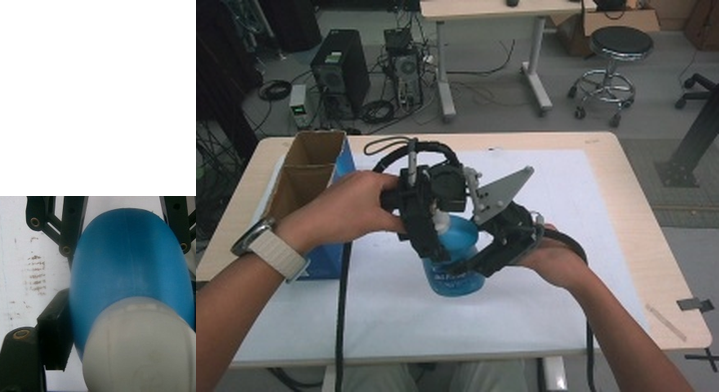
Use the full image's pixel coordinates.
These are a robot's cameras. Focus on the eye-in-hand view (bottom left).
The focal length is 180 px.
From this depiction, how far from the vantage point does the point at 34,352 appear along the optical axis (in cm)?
6.2

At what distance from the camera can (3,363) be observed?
5.8cm

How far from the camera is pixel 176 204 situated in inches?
3.02

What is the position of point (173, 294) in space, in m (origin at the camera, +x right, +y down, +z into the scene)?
(0.027, 0.000, 0.062)

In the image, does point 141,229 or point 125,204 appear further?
point 125,204

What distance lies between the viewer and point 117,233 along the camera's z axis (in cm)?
6.5

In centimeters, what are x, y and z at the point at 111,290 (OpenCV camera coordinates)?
(0.5, -0.1, 6.1)

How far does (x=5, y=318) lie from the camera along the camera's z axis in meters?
0.347

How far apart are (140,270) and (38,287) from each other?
30.0cm

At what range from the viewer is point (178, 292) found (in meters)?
0.063

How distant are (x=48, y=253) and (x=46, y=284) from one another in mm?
56

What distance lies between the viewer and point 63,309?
0.259 ft

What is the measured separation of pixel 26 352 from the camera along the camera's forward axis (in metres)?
0.063

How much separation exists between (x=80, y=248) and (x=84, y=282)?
0.050 feet

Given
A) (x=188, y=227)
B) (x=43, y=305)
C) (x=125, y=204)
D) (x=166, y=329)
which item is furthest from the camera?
(x=43, y=305)

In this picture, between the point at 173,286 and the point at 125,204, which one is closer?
the point at 173,286

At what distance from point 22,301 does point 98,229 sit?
30.9 cm
